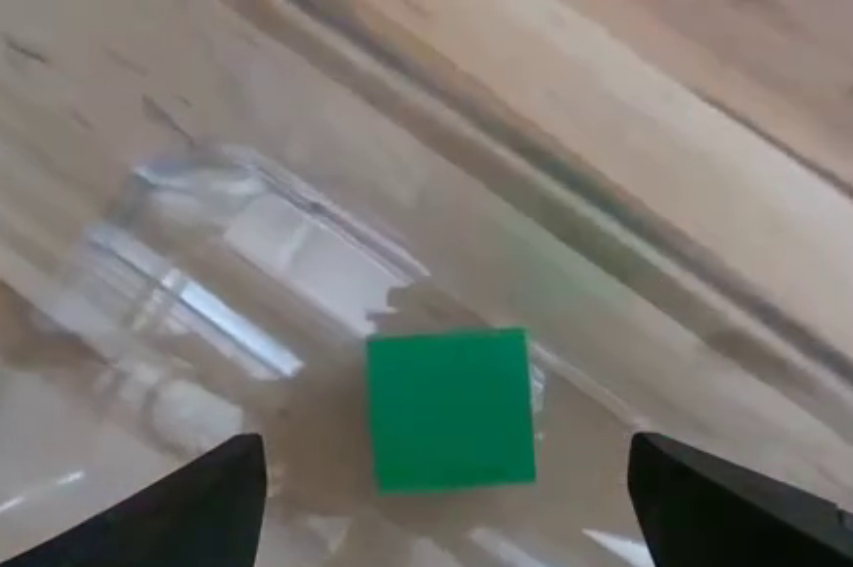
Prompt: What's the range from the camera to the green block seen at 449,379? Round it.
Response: 5 inches

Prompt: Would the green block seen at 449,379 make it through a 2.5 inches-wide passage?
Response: Yes

